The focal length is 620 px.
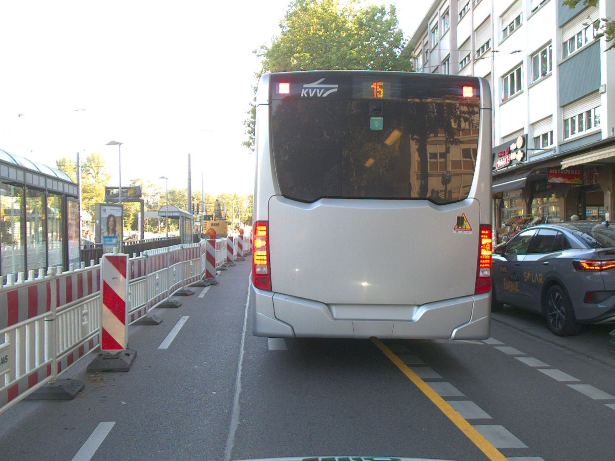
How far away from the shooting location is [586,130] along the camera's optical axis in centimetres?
2108

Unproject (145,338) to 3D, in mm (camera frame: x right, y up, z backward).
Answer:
(-2103, -1339, -8108)

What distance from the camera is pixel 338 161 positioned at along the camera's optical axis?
248 inches

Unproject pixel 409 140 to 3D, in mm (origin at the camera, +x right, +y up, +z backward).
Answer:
(1036, 880, -6305)

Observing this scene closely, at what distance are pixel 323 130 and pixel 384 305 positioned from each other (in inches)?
71.1

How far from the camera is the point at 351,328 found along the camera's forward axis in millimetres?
6268

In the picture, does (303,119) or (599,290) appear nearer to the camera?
(303,119)

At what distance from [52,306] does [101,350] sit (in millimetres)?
1542

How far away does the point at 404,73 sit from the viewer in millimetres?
6355

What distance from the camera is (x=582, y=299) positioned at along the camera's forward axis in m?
8.51

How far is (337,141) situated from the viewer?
6.26 m

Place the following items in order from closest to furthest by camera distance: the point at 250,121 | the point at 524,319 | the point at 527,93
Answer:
the point at 524,319
the point at 527,93
the point at 250,121

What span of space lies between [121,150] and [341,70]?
63.2 feet

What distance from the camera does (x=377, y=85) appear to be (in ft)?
20.9

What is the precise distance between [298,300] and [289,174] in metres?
1.22

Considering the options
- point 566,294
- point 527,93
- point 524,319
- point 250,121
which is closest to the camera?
point 566,294

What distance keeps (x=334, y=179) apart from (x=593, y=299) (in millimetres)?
4402

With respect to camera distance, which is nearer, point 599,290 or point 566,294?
point 599,290

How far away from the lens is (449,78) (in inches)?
249

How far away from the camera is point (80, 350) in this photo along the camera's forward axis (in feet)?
22.4

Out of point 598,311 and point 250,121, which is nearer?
point 598,311

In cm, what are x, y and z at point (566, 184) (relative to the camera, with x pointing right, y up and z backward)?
(951, 160, -2263)

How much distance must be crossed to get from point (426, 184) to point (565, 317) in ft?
13.4
